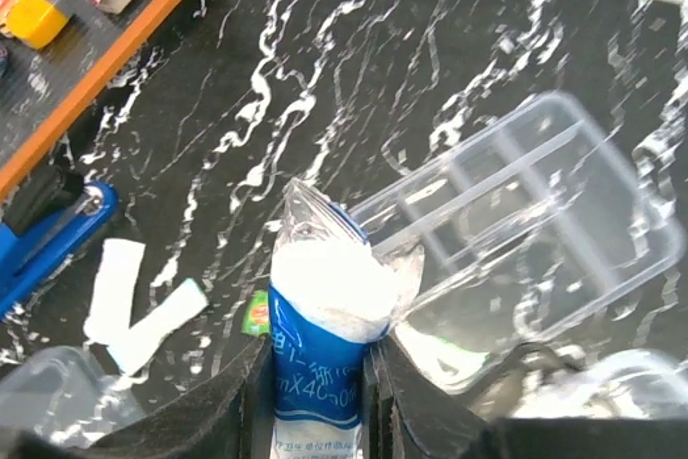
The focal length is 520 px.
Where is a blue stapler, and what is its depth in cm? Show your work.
Pixel: (51, 216)
Edges: (3, 215), (56, 268)
Size in pixels = sqrt((56 - 3)^2 + (268 - 215)^2) = 75 px
Real size: about 6.0 cm
Distance from the camera = focal length * real size / size in pixels = 520 * 6.0 / 75 = 41.6 cm
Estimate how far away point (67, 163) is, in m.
0.47
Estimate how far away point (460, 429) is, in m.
0.08
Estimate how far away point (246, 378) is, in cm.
10.2
